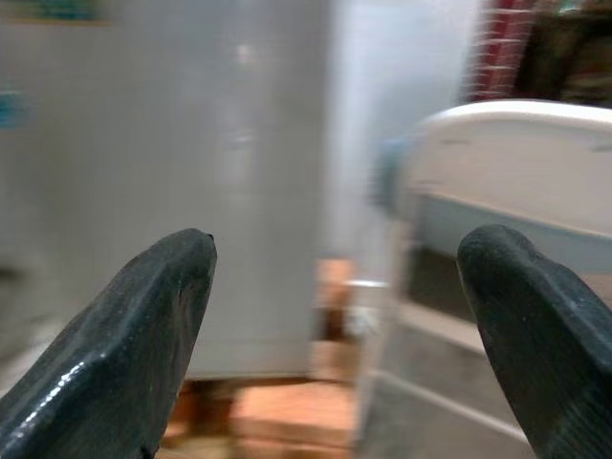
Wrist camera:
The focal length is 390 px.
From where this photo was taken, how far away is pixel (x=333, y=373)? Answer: 77.5 centimetres
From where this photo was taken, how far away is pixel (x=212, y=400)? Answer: 87.9 centimetres
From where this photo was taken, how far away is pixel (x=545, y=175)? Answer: 44.6 centimetres
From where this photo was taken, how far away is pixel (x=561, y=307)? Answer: 6.4 centimetres
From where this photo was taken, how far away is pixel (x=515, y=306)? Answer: 7.6 centimetres
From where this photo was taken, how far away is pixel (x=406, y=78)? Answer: 82.9 centimetres
